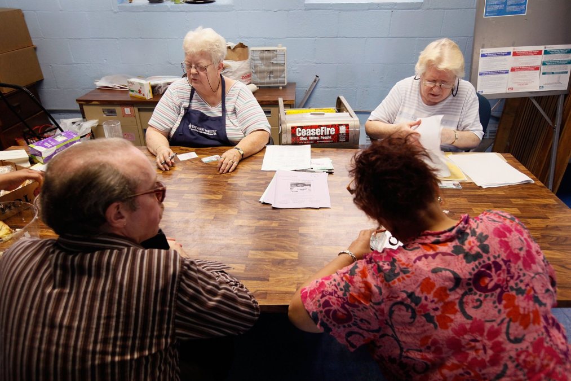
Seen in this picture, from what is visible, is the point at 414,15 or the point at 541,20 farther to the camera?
the point at 414,15

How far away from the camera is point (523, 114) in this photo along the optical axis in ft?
10.4

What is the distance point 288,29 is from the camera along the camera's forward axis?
323 cm

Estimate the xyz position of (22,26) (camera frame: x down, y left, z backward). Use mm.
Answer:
(-1399, 2240, -3203)

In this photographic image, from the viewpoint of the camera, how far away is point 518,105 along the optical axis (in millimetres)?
3238

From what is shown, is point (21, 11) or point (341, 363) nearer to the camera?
point (341, 363)

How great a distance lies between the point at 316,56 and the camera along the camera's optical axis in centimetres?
332

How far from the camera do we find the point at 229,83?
2.25 meters

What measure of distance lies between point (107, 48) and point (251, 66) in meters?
1.32

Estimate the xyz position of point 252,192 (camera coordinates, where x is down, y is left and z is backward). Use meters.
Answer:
(0.01, 0.15, -1.67)

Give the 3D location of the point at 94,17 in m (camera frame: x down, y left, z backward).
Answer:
(-1.49, 1.64, -3.24)

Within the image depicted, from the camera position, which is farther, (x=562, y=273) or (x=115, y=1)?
(x=115, y=1)

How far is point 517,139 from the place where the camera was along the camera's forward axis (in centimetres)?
332

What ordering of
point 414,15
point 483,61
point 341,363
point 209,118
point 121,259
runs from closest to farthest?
point 121,259 < point 341,363 < point 209,118 < point 483,61 < point 414,15

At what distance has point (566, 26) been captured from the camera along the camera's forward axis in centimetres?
259

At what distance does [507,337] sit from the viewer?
80 centimetres

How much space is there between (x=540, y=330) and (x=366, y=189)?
1.56 ft

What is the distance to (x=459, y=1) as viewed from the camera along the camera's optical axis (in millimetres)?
3055

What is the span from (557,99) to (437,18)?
113cm

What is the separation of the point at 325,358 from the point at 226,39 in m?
2.69

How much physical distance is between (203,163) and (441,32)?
2440mm

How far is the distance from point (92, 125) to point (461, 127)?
274 centimetres

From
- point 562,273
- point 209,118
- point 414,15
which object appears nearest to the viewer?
point 562,273
